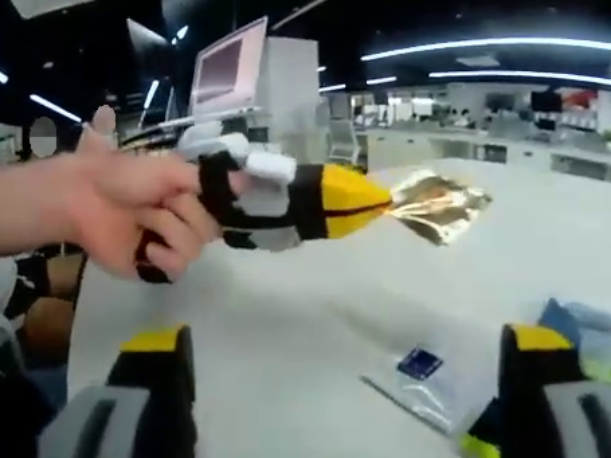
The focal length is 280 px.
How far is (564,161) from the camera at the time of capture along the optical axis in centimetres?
156.3

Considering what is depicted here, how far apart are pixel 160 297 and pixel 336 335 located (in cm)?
17.4

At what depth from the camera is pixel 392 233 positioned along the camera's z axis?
346 mm

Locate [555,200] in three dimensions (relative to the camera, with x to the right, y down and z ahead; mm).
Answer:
(489, -47, 393)

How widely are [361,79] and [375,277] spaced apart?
5968mm

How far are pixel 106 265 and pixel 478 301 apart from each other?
279 mm

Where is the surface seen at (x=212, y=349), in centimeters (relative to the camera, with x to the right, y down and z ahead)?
(-6.8, 8.6, 18.1)

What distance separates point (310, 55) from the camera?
4549 millimetres

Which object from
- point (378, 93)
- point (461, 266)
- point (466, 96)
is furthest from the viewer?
point (378, 93)

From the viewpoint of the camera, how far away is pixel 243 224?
0.192 m

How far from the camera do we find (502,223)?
33.1 cm

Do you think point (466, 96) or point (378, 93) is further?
point (378, 93)

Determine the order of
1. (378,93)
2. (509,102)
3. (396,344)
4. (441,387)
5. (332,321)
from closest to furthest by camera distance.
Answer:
(441,387) → (396,344) → (332,321) → (509,102) → (378,93)

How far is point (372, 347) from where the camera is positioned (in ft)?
0.562

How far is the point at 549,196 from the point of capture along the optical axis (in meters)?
0.419

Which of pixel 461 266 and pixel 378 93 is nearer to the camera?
pixel 461 266

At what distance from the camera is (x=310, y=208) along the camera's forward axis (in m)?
0.182

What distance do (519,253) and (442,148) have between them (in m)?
2.784

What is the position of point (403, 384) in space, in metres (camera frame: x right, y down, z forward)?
(0.053, 0.091, 0.137)

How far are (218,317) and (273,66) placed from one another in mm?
5042

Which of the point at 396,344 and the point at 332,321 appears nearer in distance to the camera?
the point at 396,344

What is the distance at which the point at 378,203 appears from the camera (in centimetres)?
17.7

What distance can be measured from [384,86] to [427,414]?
5814mm
